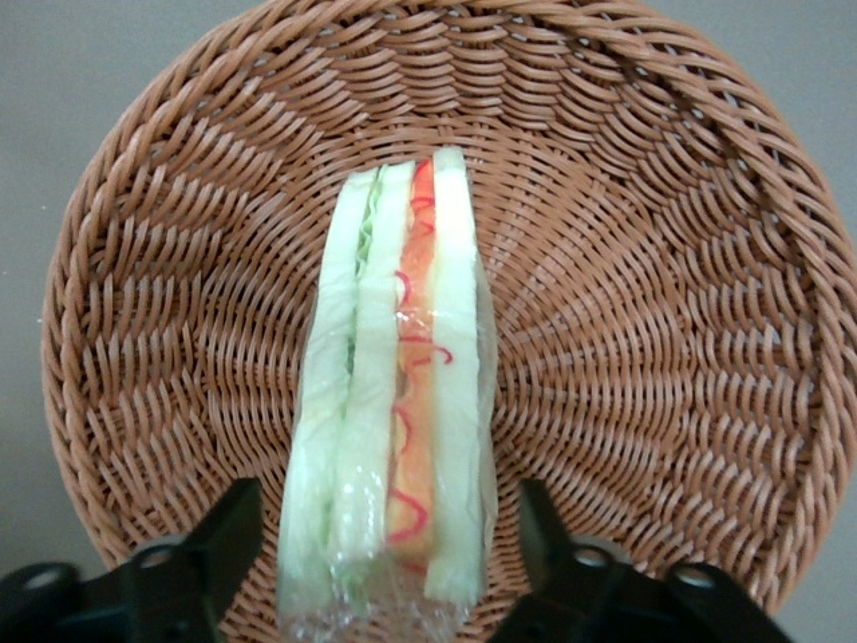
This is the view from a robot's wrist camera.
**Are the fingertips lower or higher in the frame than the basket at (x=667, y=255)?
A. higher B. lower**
B.

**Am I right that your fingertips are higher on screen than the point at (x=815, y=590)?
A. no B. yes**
B.

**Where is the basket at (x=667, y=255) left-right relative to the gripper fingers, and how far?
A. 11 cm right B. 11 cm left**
A.

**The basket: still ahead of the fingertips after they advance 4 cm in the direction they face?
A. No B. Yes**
B.

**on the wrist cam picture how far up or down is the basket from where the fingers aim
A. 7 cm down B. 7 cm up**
B.

